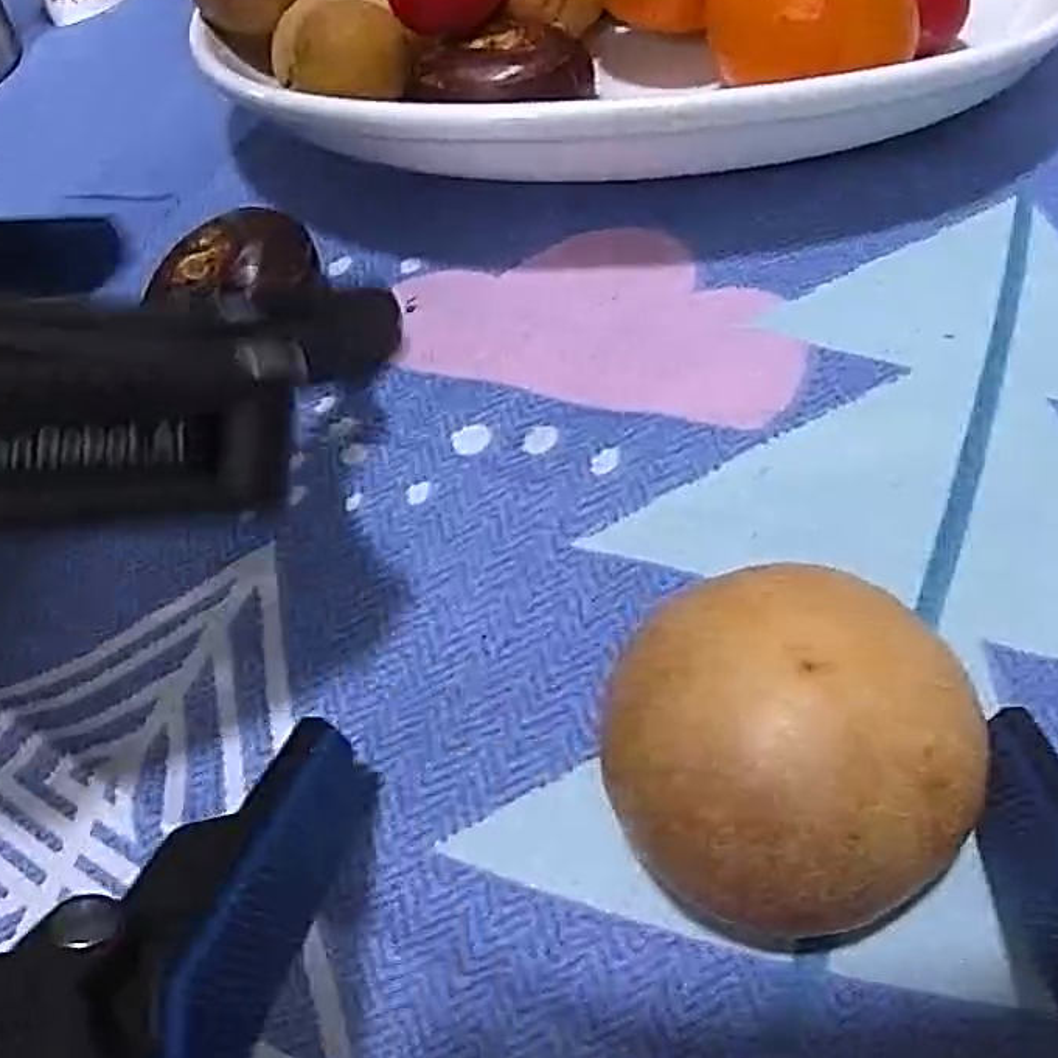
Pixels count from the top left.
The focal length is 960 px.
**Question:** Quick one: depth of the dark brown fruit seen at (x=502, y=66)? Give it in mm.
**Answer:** It's about 185 millimeters away.

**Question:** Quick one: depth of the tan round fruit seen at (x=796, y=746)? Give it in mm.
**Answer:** It's about 93 millimeters away.

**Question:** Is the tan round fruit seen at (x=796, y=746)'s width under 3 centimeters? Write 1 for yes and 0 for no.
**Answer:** 0

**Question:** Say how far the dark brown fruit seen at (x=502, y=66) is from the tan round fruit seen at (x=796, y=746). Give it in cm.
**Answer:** Approximately 15.3 centimeters.

